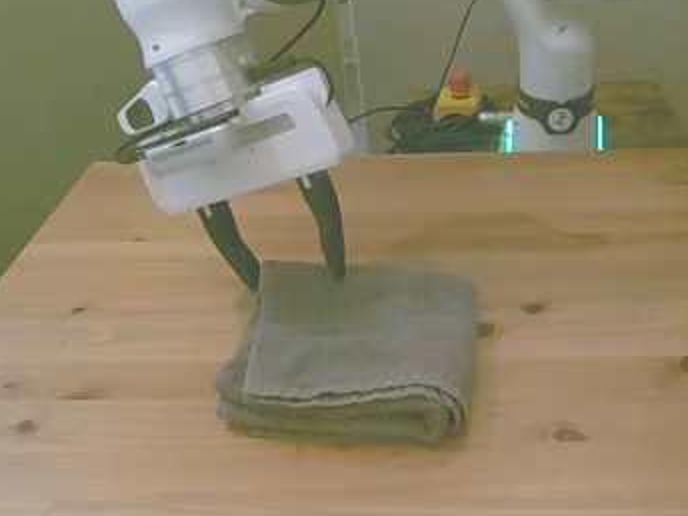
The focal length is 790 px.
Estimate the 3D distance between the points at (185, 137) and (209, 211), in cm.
7.3
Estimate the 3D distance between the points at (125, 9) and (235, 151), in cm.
13.9
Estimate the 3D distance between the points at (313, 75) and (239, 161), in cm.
10.2
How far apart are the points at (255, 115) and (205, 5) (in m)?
0.094
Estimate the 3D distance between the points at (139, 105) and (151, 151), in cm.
4.7
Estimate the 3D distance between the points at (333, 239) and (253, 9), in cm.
20.6
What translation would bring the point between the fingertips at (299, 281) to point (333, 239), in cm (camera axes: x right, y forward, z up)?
3.5, -3.2, 3.9
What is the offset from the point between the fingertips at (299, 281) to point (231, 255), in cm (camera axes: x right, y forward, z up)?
-6.2, -0.2, 2.4
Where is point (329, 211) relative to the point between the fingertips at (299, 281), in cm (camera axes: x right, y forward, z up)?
3.2, -3.6, 6.4
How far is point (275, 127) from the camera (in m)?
0.649
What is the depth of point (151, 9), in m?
0.611
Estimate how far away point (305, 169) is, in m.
0.654
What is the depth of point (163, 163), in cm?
69.7
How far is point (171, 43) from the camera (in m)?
0.619
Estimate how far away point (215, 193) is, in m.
0.690
